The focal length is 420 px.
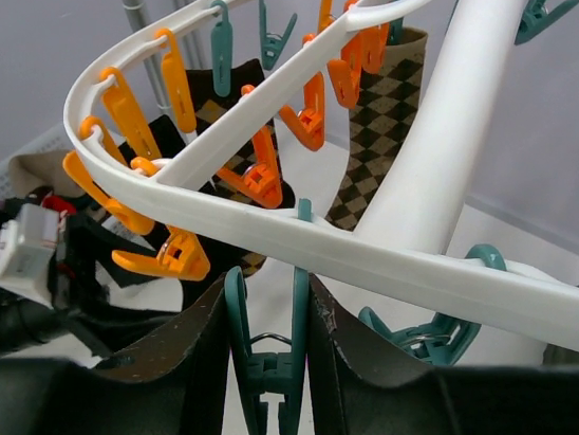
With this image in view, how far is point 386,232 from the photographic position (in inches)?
5.27

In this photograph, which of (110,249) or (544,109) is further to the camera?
(544,109)

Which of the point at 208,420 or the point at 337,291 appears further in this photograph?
the point at 337,291

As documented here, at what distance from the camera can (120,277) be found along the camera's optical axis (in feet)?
1.438

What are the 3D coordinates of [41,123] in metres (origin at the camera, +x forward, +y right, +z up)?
(0.732, -0.447, 0.170)

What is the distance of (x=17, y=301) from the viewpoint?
0.326m

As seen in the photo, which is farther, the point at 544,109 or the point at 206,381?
the point at 544,109

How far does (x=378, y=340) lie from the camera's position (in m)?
0.089

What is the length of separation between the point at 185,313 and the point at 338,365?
0.046 metres

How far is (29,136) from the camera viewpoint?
724 mm

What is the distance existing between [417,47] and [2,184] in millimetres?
686

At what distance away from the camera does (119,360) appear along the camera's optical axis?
0.075 meters

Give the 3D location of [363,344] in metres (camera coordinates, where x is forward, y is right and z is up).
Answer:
(0.087, 0.016, -0.027)

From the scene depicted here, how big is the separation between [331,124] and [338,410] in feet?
2.617

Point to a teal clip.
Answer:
(268, 379)

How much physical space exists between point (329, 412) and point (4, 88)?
30.88 inches

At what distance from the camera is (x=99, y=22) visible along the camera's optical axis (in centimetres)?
73.7

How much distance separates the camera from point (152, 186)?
0.149 metres
